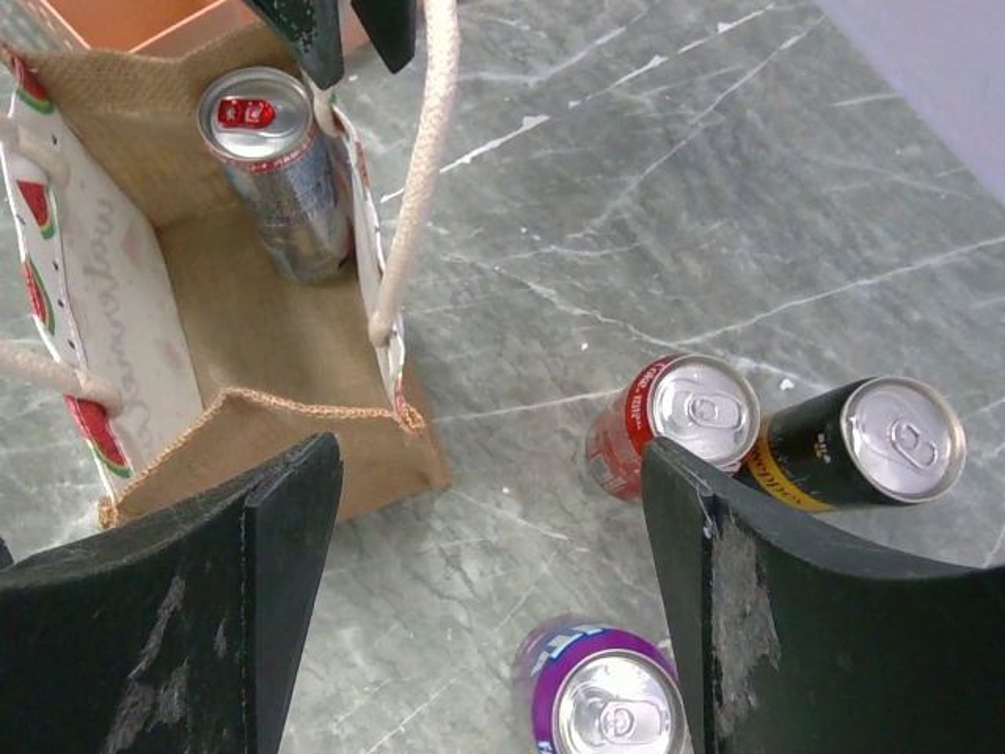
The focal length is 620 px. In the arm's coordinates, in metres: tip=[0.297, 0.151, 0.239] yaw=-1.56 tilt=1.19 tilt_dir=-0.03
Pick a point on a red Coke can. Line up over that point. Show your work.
Red Coke can: at (683, 417)
Where the gripper would land: (470, 517)
Error right in the image ≈ 0.092 m
Error up in the image ≈ 0.037 m
Image right, in the arm's axes = (cos(yaw), sin(yaw)) = (cos(-1.56), sin(-1.56)) = (0.011, -1.000)
Image up, in the arm's axes = (-sin(yaw), cos(yaw)) = (1.000, 0.011)
Move = error right × image right + error up × image up = 0.092 × (0.011, -1.000) + 0.037 × (1.000, 0.011) = (0.038, -0.092) m
New position = tip + move = (0.297, 0.151) + (0.038, -0.092) = (0.335, 0.059) m
Distance to move = √(0.038² + (-0.092)²) = 0.100 m
Lined up before moving (within 0.02 m)? 0.100 ≥ 0.02, so no
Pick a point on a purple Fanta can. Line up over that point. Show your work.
Purple Fanta can: at (605, 707)
Where the gripper would land: (470, 517)
Error right in the image ≈ 0.052 m
Error up in the image ≈ -0.082 m
Image right, in the arm's axes = (cos(yaw), sin(yaw)) = (cos(-1.56), sin(-1.56)) = (0.011, -1.000)
Image up, in the arm's axes = (-sin(yaw), cos(yaw)) = (1.000, 0.011)
Move = error right × image right + error up × image up = 0.052 × (0.011, -1.000) + (-0.082) × (1.000, 0.011) = (-0.081, -0.053) m
New position = tip + move = (0.297, 0.151) + (-0.081, -0.053) = (0.216, 0.098) m
Distance to move = √((-0.081)² + (-0.053)²) = 0.097 m
Lined up before moving (within 0.02 m)? 0.097 ≥ 0.02, so no
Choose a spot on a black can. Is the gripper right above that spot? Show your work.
Black can: at (862, 450)
Where the gripper would land: (470, 517)
Error right in the image ≈ 0.156 m
Error up in the image ≈ 0.017 m
Image right, in the arm's axes = (cos(yaw), sin(yaw)) = (cos(-1.56), sin(-1.56)) = (0.011, -1.000)
Image up, in the arm's axes = (-sin(yaw), cos(yaw)) = (1.000, 0.011)
Move = error right × image right + error up × image up = 0.156 × (0.011, -1.000) + 0.017 × (1.000, 0.011) = (0.019, -0.156) m
New position = tip + move = (0.297, 0.151) + (0.019, -0.156) = (0.316, -0.005) m
Distance to move = √(0.019² + (-0.156)²) = 0.157 m
Lined up (within 0.02 m)? 0.157 ≥ 0.02, so no
